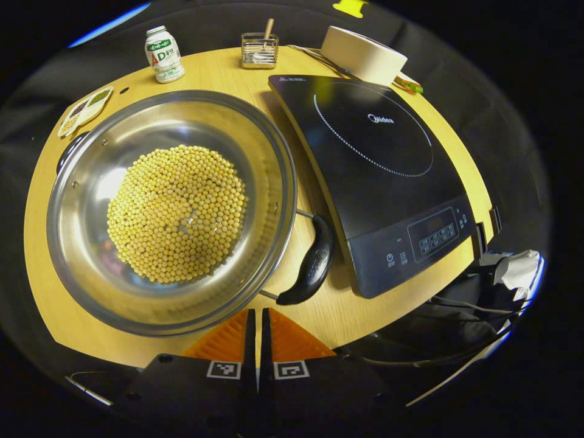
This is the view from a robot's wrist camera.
Seen from the camera, the silver pot at (171, 213) lies at a depth of 19 centimetres.
Checking point (170, 256) against point (386, 150), the farther from the camera turns out to be point (386, 150).
The black induction cooktop at (378, 170) has a depth from the camera of 20 centimetres.
The depth at point (142, 215) is 18 centimetres.
The z-distance from the camera to point (334, 292) is 21 centimetres.
Along the camera's viewing axis, point (104, 255) is 14 centimetres out.
Point (389, 303) lies at roughly 22 centimetres from the camera.
